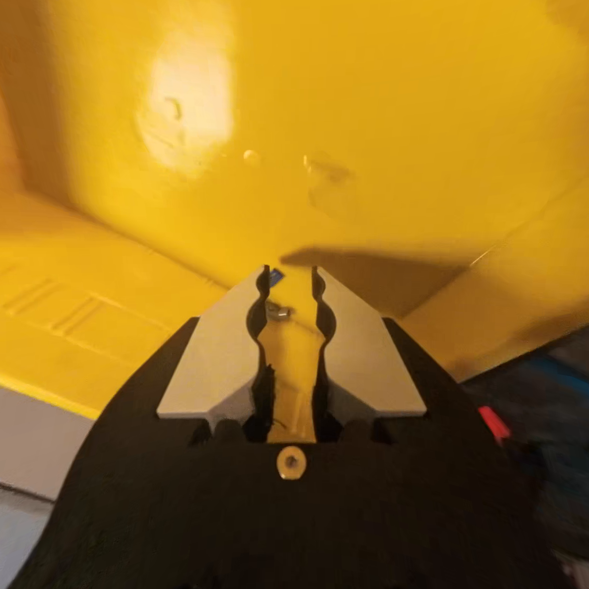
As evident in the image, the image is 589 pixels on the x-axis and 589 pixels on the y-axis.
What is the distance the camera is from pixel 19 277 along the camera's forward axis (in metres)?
0.131

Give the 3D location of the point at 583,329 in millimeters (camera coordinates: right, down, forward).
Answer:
(160, 20, 137)

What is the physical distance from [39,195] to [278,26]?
180 mm

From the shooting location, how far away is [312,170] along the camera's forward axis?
0.125 metres

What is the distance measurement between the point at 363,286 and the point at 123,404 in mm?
137

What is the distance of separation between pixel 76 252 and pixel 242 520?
179mm

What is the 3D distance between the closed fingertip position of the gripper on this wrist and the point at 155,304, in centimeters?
9.1

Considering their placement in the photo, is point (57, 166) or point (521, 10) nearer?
point (521, 10)

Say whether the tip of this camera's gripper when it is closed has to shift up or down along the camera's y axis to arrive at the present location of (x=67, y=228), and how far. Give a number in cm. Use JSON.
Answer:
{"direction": "up", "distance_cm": 2.8}

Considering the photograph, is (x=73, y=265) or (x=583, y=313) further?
(x=73, y=265)

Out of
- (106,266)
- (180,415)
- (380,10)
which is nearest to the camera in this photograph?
(180,415)

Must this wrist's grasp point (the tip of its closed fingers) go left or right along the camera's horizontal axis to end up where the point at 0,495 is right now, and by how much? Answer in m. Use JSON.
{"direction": "left", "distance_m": 1.896}

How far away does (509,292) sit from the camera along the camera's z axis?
4.50 inches

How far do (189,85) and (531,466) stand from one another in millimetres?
2263

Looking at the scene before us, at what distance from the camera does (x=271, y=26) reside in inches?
3.76

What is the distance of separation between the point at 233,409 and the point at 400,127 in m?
0.127

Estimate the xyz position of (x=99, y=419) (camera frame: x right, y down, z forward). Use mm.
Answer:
(-48, 31, 61)

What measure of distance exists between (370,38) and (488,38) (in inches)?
1.60

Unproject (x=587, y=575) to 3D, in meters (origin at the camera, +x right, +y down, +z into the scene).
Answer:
(2.774, 2.661, 2.343)

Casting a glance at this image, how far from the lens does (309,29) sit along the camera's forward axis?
3.70 inches

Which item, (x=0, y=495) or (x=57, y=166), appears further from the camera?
(x=0, y=495)

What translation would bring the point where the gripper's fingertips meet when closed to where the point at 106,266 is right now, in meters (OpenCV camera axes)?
(-0.119, -0.003, 0.004)

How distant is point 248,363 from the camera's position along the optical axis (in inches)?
3.00

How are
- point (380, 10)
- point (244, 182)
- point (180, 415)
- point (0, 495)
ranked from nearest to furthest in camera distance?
point (180, 415) < point (380, 10) < point (244, 182) < point (0, 495)

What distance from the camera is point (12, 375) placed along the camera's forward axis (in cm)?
10.9

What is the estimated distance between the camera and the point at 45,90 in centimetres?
12.4

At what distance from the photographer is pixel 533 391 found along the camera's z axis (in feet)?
3.797
